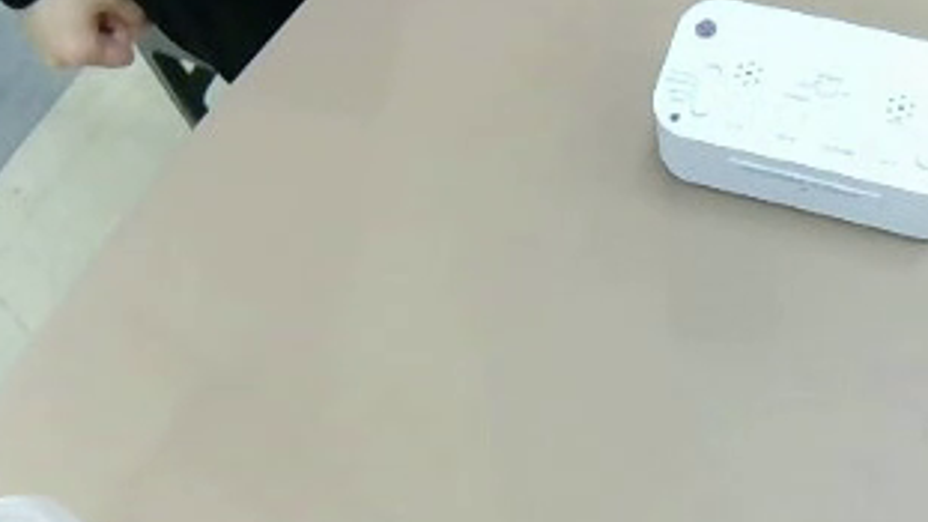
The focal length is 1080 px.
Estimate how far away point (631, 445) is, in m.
0.442
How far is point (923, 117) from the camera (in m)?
0.415
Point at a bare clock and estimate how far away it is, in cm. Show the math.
Position in the image: (822, 117)
Edge pixels: (796, 209), (843, 21)
Apparent size = √((843 - 796)² + (209 - 21)²) = 194 px
Physical size ≈ 8.2 cm
Distance from the camera = focal length · physical size / apparent size = 1080 · 8.2 / 194 = 45.6 cm
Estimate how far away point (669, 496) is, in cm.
43.2
